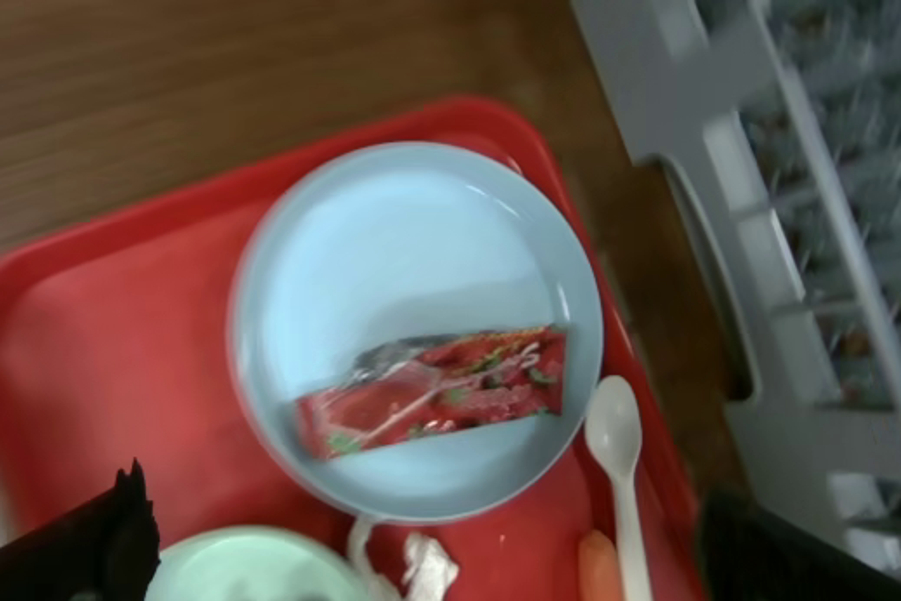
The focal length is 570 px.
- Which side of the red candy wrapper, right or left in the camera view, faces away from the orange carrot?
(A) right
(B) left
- B
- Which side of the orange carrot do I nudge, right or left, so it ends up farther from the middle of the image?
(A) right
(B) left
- B
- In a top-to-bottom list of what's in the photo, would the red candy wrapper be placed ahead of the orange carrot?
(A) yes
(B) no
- A
